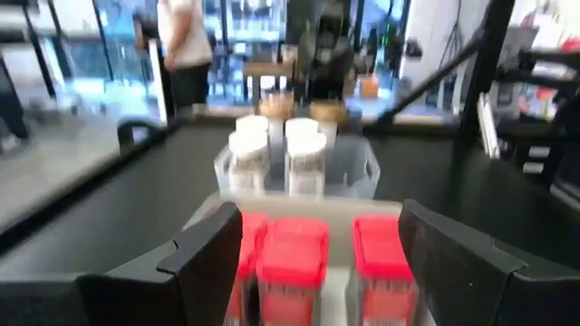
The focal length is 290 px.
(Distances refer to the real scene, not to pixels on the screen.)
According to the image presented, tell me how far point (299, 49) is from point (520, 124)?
57.6 centimetres

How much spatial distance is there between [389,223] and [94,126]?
332.5cm

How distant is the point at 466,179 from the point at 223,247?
46.3cm

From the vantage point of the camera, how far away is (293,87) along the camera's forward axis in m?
0.54

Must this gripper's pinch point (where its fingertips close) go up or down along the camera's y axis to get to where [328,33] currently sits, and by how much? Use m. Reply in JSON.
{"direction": "up", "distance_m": 0.244}

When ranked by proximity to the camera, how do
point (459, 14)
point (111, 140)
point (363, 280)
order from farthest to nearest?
point (459, 14)
point (111, 140)
point (363, 280)

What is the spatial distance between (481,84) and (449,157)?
0.26m

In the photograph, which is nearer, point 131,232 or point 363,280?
point 363,280

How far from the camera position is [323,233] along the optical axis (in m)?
0.23

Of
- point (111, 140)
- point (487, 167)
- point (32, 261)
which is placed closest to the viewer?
point (32, 261)

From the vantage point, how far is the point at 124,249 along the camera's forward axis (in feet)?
0.94

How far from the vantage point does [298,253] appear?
209 millimetres

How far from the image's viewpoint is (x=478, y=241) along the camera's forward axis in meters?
0.07

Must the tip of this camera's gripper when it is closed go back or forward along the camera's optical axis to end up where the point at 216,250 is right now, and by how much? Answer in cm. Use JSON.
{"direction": "back", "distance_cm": 3.2}

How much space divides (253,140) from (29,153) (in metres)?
2.85

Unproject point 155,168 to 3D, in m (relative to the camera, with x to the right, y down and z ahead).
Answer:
(-0.206, 0.005, 0.439)

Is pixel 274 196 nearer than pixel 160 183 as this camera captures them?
Yes

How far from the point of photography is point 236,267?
0.10m

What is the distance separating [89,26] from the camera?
3.18m

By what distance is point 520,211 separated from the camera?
375mm

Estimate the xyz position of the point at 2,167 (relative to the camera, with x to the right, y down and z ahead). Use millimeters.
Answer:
(-2109, 10, 2109)

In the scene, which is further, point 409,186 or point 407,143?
point 407,143

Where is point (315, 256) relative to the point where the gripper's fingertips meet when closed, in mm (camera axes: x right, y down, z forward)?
(6, 45, 97)

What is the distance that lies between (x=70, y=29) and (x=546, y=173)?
4211 mm

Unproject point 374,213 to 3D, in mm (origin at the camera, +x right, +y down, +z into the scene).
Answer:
(78, 45, 277)

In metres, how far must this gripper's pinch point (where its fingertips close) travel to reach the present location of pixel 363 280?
0.12

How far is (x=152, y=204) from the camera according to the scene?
0.36 m
